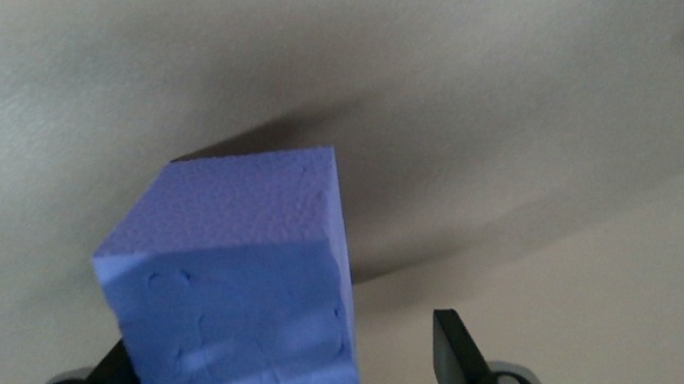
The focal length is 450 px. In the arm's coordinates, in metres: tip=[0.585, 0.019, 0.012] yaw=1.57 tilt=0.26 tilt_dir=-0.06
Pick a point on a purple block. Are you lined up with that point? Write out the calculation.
Purple block: at (235, 285)
Going straight down, the gripper lands at: (304, 288)
Offset right in the picture ≈ -0.011 m
Offset up in the picture ≈ 0.050 m
Picture right, in the arm's axes = (cos(yaw), sin(yaw)) = (cos(1.57), sin(1.57)) = (0.001, 1.000)
Picture up, in the arm's axes = (-sin(yaw), cos(yaw)) = (-1.000, 0.001)
Move = offset right × picture right + offset up × picture up = -0.011 × (0.001, 1.000) + 0.050 × (-1.000, 0.001) = (-0.050, -0.011) m
New position = tip + move = (0.585, 0.019) + (-0.050, -0.011) = (0.535, 0.008) m
Distance to move = √((-0.050)² + (-0.011)²) = 0.051 m
Lined up (within 0.02 m)? 0.051 ≥ 0.02, so no
